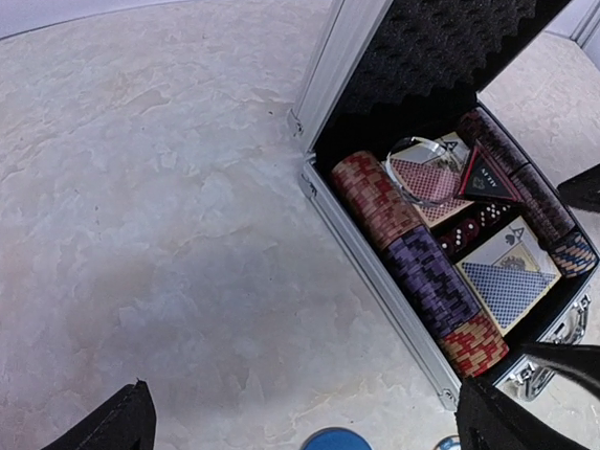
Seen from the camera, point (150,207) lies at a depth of twenty-seven centimetres.
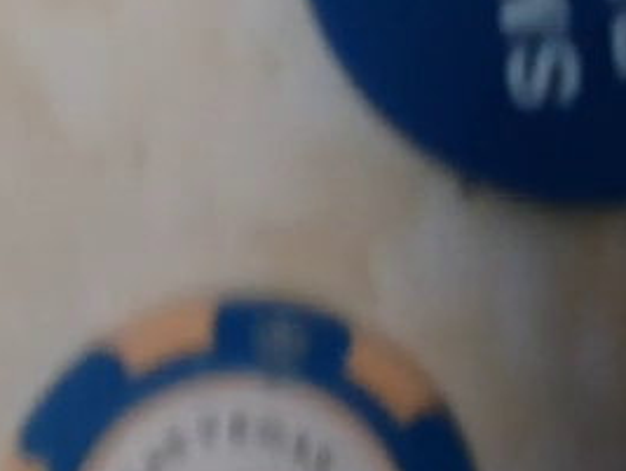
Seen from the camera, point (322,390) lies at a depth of ten centimetres.
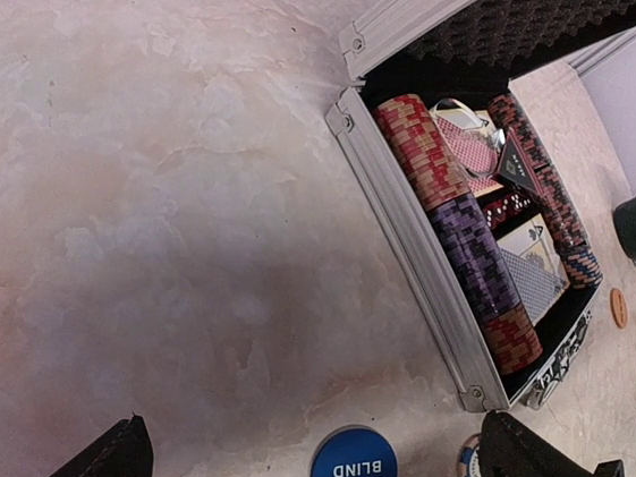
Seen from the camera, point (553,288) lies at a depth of twenty-six centimetres.
